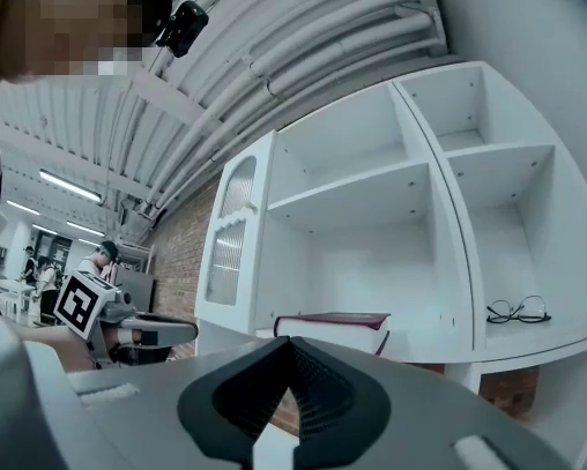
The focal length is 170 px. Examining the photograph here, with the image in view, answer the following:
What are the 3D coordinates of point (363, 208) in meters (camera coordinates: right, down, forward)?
(0.175, -0.069, 0.423)

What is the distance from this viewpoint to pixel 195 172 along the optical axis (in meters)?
1.63

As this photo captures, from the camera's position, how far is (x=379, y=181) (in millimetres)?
326

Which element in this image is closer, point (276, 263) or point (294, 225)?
point (276, 263)

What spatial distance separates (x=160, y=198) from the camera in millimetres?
2107

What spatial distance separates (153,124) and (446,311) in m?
2.54

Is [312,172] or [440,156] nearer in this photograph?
[440,156]

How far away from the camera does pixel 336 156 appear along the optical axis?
652mm

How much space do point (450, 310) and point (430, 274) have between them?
0.17 m

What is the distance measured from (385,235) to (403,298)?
188 mm

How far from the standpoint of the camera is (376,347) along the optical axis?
18.0 cm

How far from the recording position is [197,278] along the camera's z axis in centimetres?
123.2

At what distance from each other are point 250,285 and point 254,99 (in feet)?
3.83

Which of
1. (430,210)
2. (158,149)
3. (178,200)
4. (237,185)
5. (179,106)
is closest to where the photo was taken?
(430,210)

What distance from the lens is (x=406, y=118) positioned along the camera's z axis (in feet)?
1.09

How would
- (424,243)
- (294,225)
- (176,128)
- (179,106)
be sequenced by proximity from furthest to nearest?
(176,128)
(179,106)
(294,225)
(424,243)

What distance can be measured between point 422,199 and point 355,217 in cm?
17.8

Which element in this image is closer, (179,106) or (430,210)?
(430,210)

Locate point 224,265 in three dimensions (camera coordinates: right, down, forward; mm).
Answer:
(-207, 88, 499)

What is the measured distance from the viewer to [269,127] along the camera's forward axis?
124.8 cm

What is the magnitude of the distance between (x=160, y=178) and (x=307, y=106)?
5.653 ft

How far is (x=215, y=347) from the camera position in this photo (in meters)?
0.52

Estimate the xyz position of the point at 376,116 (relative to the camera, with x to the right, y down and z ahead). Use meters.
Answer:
(0.254, -0.378, 0.470)
